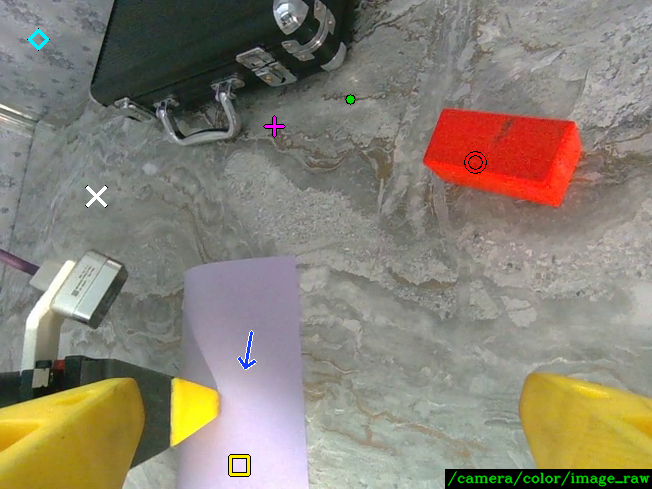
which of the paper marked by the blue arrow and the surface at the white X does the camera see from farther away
The surface at the white X
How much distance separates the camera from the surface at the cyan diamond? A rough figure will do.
Roughly 60 centimeters
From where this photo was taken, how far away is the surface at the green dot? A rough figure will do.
Roughly 28 centimeters
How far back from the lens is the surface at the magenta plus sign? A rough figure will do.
Roughly 32 centimeters
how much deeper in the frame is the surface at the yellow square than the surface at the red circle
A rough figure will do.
Roughly 8 centimeters
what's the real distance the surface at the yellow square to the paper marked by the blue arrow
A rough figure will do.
Roughly 6 centimeters
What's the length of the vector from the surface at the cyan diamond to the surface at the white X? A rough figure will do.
Roughly 30 centimeters
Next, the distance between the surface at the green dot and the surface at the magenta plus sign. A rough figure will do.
Roughly 7 centimeters
